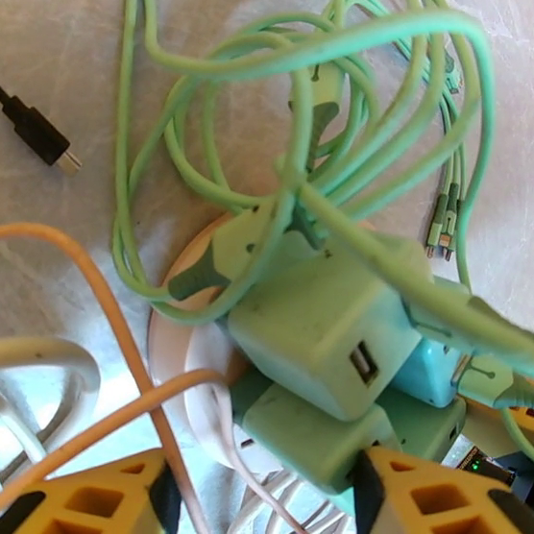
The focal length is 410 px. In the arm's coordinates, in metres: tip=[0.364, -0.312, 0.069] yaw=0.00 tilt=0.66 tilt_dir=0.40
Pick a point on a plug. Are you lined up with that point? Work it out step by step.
Plug: at (305, 431)
Spot straight below the gripper: (269, 455)
Error right in the image ≈ 0.008 m
Error up in the image ≈ 0.006 m
Image right, in the arm's axes = (cos(yaw), sin(yaw)) = (cos(0.00), sin(0.00)) = (1.000, 0.000)
Image up, in the arm's axes = (-sin(yaw), cos(yaw)) = (0.000, 1.000)
Move = error right × image right + error up × image up = 0.008 × (1.000, 0.000) + 0.006 × (0.000, 1.000) = (0.008, 0.006) m
Goal = tip + move = (0.364, -0.312) + (0.008, 0.006) = (0.372, -0.306) m
Distance to move = √(0.008² + 0.006²) = 0.010 m
Lined up (within 0.02 m)? 0.010 < 0.02, so yes
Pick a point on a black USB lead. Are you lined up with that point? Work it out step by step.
Black USB lead: at (36, 133)
Spot straight below the gripper: (269, 455)
Error right in the image ≈ -0.039 m
Error up in the image ≈ 0.079 m
Image right, in the arm's axes = (cos(yaw), sin(yaw)) = (cos(0.00), sin(0.00)) = (1.000, 0.000)
Image up, in the arm's axes = (-sin(yaw), cos(yaw)) = (0.000, 1.000)
Move = error right × image right + error up × image up = -0.039 × (1.000, 0.000) + 0.079 × (0.000, 1.000) = (-0.039, 0.079) m
Goal = tip + move = (0.364, -0.312) + (-0.039, 0.079) = (0.325, -0.233) m
Distance to move = √((-0.039)² + 0.079²) = 0.088 m
Lined up (within 0.02 m)? 0.088 ≥ 0.02, so no
